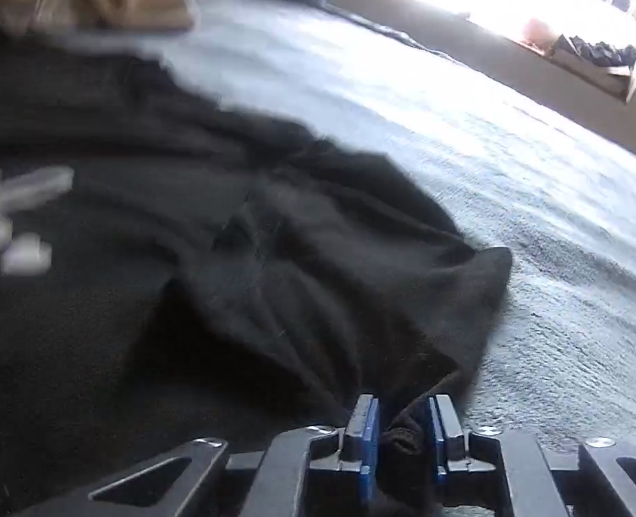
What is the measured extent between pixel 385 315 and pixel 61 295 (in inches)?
5.05

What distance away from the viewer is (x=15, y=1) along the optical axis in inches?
16.75

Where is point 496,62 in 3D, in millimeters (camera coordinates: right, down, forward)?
(669, -782, 1836)

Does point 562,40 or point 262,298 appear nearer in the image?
point 262,298

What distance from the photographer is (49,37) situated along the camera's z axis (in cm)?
41.6

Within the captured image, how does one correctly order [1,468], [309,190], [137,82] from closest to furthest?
1. [1,468]
2. [309,190]
3. [137,82]

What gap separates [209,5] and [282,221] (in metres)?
0.68

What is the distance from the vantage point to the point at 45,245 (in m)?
0.19

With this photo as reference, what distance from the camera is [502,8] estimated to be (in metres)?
2.13

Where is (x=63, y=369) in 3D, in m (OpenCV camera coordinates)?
(-0.084, 0.034, 0.151)

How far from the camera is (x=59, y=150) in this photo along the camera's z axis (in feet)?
0.81

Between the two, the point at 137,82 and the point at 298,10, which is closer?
the point at 137,82

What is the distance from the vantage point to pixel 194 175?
28.2cm

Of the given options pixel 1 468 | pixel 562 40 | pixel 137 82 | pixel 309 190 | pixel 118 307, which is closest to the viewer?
pixel 1 468

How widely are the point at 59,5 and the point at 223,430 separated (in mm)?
534

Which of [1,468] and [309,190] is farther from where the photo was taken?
[309,190]

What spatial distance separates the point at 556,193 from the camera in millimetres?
459

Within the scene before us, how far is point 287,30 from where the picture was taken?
770 mm

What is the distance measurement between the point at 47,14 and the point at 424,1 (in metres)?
1.79

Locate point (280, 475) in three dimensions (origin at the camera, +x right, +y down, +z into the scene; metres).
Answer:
(-0.008, 0.042, 0.096)

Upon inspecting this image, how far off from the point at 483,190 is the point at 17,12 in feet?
1.64

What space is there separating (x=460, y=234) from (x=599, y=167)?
0.55 meters

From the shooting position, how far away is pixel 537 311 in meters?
0.25
